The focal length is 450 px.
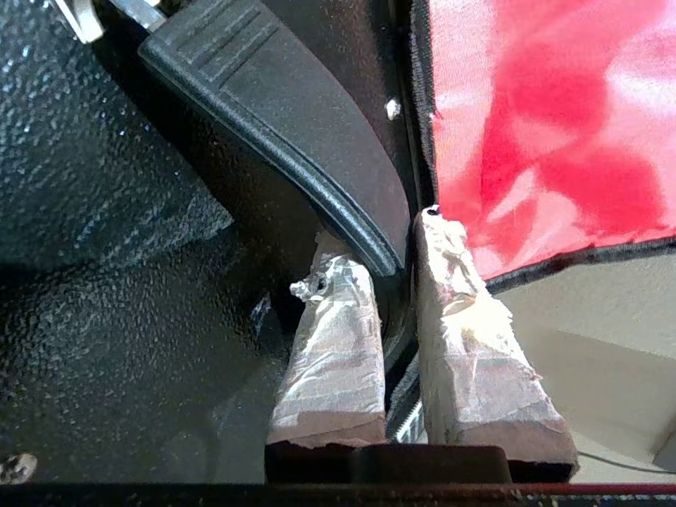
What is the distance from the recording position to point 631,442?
45.8 cm

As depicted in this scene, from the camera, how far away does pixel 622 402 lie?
1.412 ft

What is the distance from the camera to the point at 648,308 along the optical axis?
34.3 cm

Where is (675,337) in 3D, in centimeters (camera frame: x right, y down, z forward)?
(26.8, 6.7, 34.7)

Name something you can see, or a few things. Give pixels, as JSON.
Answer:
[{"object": "pebbled case", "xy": [43, 177]}, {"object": "red lid", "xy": [570, 105]}]

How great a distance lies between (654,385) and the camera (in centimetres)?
39.2

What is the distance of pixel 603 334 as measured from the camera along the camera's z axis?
0.39 m

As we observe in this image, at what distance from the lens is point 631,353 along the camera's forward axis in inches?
15.13

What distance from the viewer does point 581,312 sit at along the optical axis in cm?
38.4

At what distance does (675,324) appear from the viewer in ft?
1.11
